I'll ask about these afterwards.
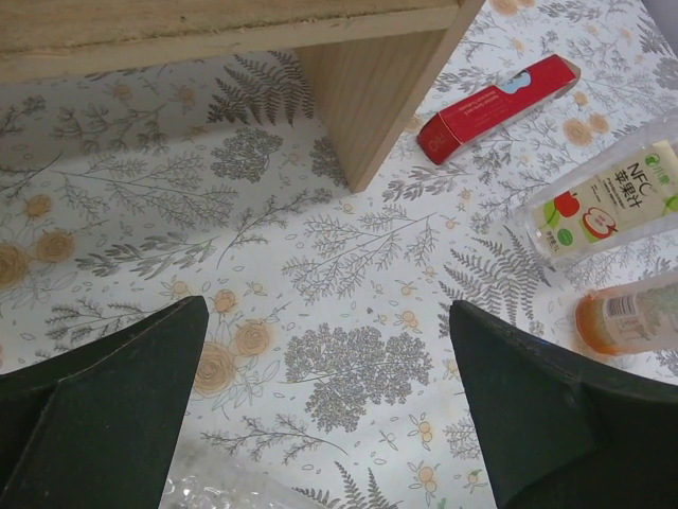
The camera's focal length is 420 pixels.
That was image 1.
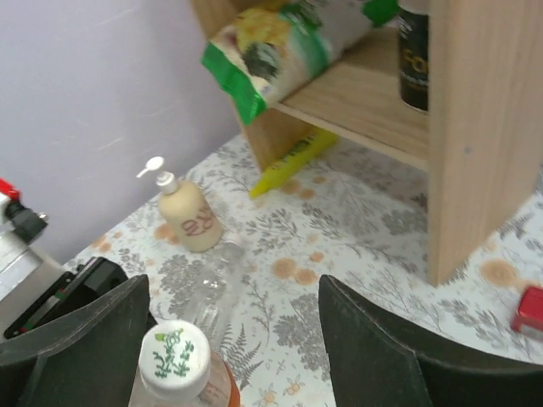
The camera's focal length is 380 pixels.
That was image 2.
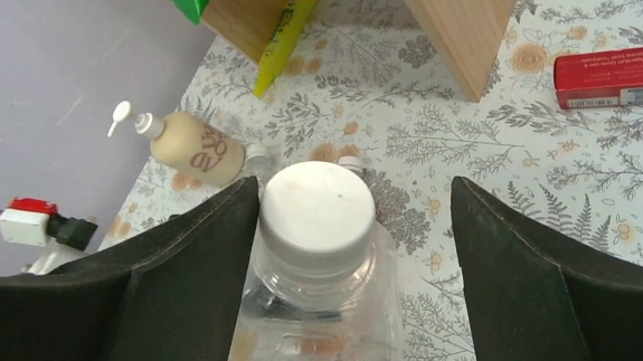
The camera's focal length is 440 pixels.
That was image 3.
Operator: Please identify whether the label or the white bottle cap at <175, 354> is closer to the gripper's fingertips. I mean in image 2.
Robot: white bottle cap
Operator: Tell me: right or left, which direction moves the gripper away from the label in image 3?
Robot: left
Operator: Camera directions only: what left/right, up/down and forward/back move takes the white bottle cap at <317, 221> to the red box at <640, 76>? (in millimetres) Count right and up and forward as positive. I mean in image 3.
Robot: [267, 79, 245]
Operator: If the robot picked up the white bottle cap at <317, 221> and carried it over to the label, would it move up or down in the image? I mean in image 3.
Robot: up
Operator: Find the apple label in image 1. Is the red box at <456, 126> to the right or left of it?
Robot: left
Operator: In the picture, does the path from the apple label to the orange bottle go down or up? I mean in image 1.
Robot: down
